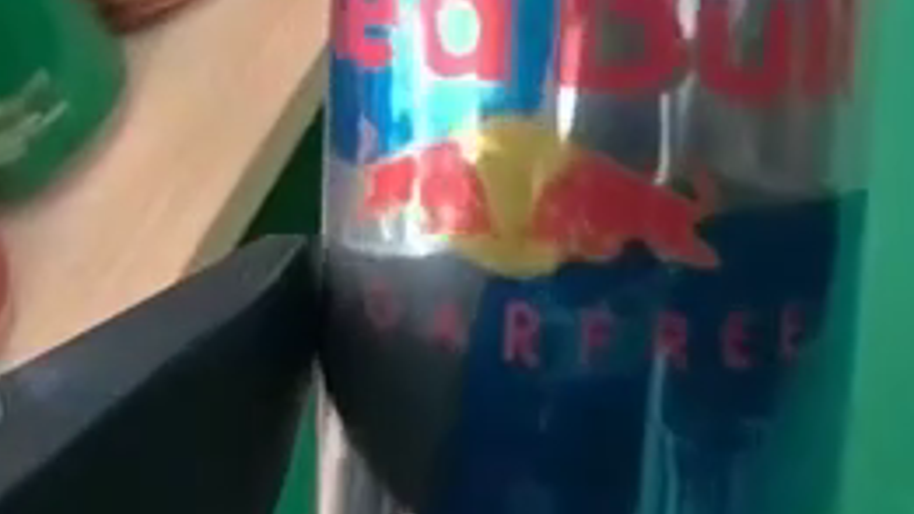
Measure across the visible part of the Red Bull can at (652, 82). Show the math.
Real span ≈ 4.3 cm
Edge pixels: (332, 71), (861, 90)
Span in pixels = √((861 − 332)² + (90 − 71)²) = 529 px
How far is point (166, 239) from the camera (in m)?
0.263
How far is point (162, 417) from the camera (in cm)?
7.6
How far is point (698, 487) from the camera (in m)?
0.089
